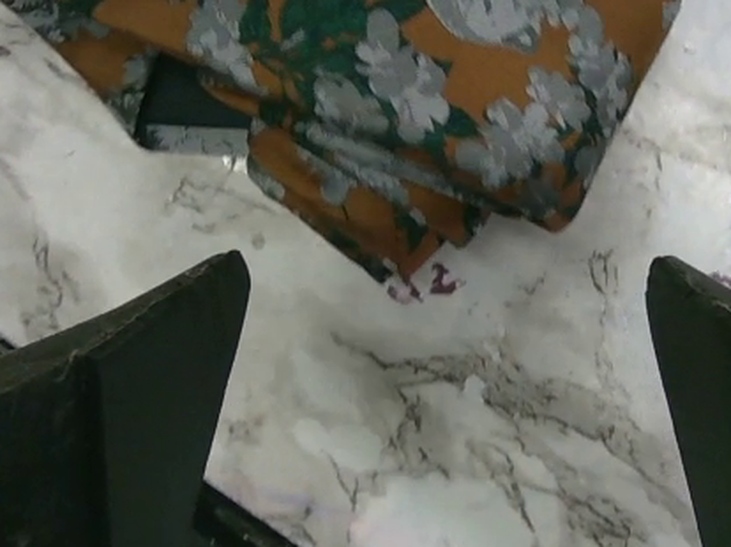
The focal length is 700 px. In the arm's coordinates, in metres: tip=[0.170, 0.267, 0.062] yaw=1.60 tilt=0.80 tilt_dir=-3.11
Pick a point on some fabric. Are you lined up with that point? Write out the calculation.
Fabric: pixel (435, 34)
Where the gripper would land, going straight down: (447, 257)
Gap right in the image ≈ -0.001 m
Gap up in the image ≈ 0.050 m
Image right, in the arm's axes = (cos(yaw), sin(yaw)) = (cos(1.60), sin(1.60)) = (-0.029, 1.000)
Image up, in the arm's axes = (-sin(yaw), cos(yaw)) = (-1.000, -0.029)
Move = gap right × image right + gap up × image up = -0.001 × (-0.029, 1.000) + 0.050 × (-1.000, -0.029) = (-0.050, -0.002) m
Goal = tip + move = (0.170, 0.267) + (-0.050, -0.002) = (0.120, 0.265) m
Length of the move = √((-0.050)² + (-0.002)²) = 0.050 m
Lined up (within 0.02 m)? 0.050 ≥ 0.02, so no
